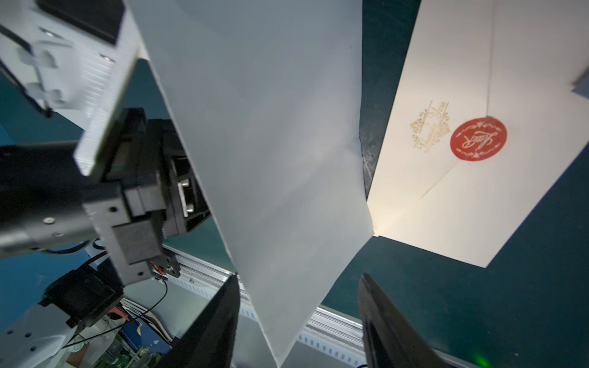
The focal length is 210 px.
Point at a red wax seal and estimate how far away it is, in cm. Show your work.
Position in the image: (478, 139)
Endpoints: (472, 119), (485, 159)
Span in the image = sqrt((485 - 472)^2 + (159 - 119)^2) = 42 px
Real span: about 2.9 cm
Distance from the camera = focal length * real span / span in the image = 210 * 2.9 / 42 = 14.5 cm
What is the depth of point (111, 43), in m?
0.087
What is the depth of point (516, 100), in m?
0.125
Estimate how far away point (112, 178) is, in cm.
9.1
